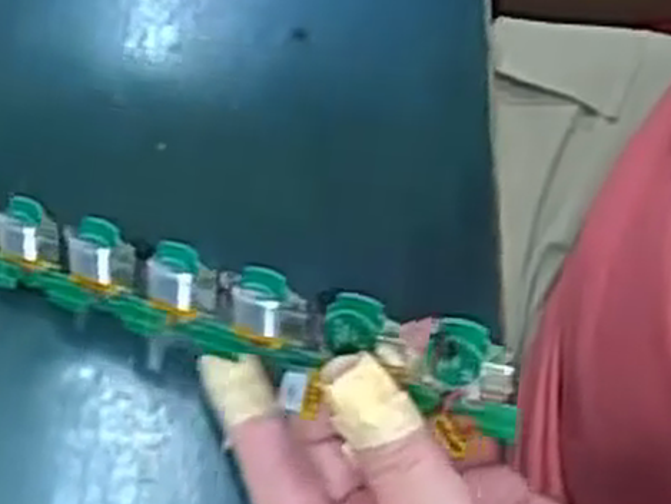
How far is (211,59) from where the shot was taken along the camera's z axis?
0.434 m

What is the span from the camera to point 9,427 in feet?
1.224

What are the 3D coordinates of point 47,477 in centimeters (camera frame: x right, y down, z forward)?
(-9.6, 7.5, 36.8)

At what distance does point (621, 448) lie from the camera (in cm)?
43.2

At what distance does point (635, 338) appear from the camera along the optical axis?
0.443m

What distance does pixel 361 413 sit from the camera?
0.988ft

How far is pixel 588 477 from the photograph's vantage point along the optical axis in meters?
0.446

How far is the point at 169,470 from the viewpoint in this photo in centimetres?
37.4

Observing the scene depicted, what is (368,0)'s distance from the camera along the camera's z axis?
450 millimetres

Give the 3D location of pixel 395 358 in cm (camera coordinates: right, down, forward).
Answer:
(1.5, 2.9, 30.7)

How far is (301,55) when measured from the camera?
0.440 metres

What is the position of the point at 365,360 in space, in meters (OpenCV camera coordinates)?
(0.007, 0.029, 0.303)
